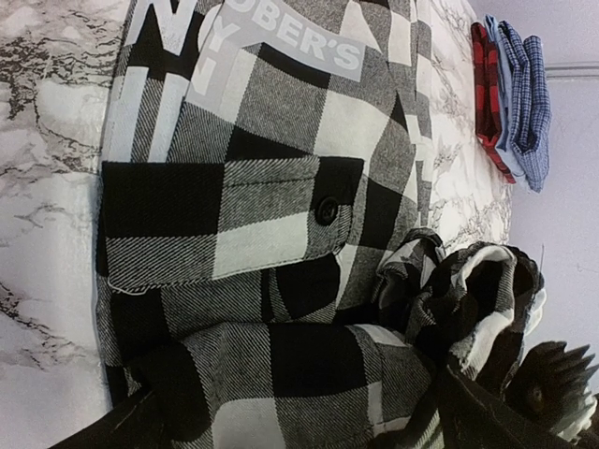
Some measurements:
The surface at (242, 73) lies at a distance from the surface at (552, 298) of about 751 mm.
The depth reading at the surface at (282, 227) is 117 mm.
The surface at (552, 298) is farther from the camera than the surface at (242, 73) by 426 mm.
